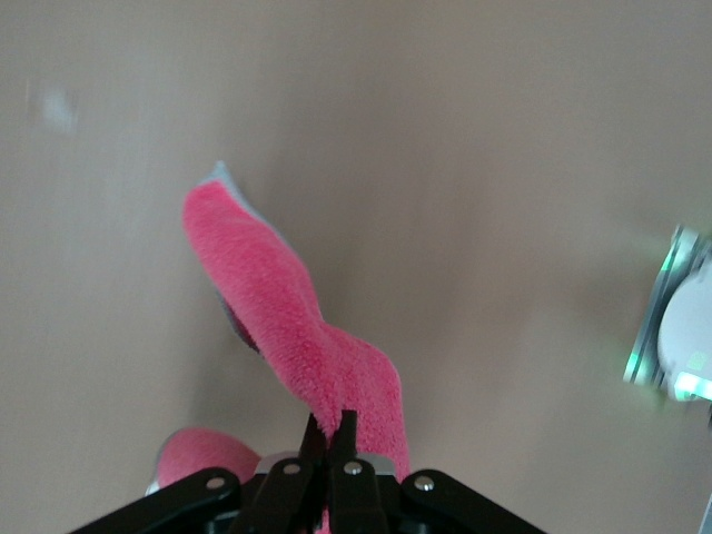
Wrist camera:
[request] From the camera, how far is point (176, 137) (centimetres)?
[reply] 32.1
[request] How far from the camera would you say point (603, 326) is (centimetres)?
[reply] 49.9
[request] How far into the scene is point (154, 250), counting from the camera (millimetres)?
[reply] 330
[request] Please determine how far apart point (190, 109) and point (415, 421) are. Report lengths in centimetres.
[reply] 34.8
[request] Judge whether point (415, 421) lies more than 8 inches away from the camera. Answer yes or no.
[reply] Yes.
